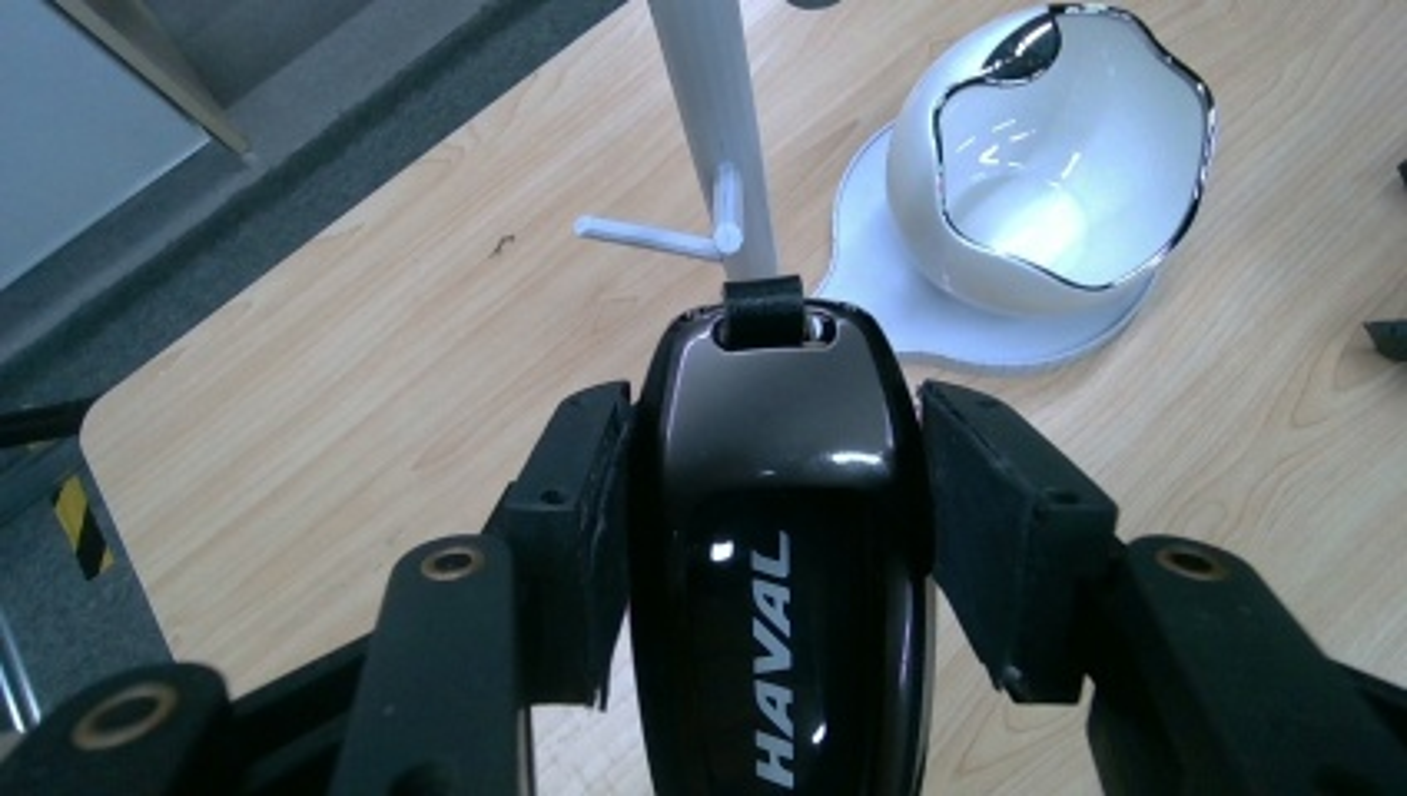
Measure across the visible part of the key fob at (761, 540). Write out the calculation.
Actual size ≈ 3.9 cm
Edges: (632, 544), (931, 535)
Size in the image = √((931 − 632)² + (544 − 535)²) = 299 px
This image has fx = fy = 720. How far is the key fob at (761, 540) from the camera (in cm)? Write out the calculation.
Depth = focal length × actual size ÷ size in the image = 720 × 3.9 ÷ 299 = 9.4 cm
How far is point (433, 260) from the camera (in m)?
0.444
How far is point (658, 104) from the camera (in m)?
0.459
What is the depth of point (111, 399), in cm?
44.6
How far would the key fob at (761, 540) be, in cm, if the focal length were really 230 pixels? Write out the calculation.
Depth = focal length × actual size ÷ size in the image = 230 × 3.9 ÷ 299 = 3.0 cm
